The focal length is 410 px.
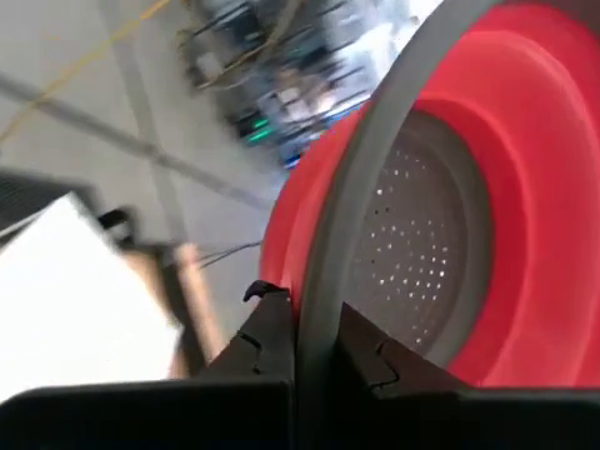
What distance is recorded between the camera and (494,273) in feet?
0.600

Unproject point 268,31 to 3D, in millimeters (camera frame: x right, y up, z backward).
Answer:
(-344, 2035, -4254)

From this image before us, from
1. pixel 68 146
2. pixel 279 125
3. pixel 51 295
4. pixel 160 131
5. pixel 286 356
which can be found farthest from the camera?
pixel 279 125

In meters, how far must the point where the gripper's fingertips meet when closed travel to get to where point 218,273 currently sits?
2.965

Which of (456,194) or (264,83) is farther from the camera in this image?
(264,83)

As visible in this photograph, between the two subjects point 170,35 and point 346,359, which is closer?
point 346,359

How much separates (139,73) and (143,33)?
0.641 meters

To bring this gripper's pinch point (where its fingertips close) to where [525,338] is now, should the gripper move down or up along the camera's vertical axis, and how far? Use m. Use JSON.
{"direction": "down", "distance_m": 0.027}

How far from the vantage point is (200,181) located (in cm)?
339.4

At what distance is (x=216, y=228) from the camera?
3.354 meters

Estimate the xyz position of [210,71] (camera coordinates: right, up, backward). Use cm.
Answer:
(-98.5, 167.6, -436.4)

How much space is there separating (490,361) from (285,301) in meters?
0.121

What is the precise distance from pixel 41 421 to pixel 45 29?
2808mm

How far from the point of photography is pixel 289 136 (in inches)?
190.61

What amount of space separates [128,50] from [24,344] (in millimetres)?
3355

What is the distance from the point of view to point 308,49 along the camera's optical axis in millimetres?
4328

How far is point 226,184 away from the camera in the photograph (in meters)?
4.000

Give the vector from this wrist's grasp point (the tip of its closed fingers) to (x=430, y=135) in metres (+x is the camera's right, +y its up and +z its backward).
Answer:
(0.050, 0.054, -0.051)

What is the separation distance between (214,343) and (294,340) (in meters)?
0.815

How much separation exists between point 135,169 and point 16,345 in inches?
95.88

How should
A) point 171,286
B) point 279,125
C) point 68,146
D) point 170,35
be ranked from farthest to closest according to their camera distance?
point 279,125
point 170,35
point 68,146
point 171,286

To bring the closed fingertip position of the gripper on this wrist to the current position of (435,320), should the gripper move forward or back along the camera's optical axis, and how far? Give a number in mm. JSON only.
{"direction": "forward", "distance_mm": 62}

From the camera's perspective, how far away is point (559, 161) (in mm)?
169

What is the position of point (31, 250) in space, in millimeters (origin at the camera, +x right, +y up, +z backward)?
(-234, -22, -331)

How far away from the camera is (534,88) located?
156mm

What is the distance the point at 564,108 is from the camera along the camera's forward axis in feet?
0.526

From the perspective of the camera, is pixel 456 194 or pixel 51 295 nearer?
pixel 456 194
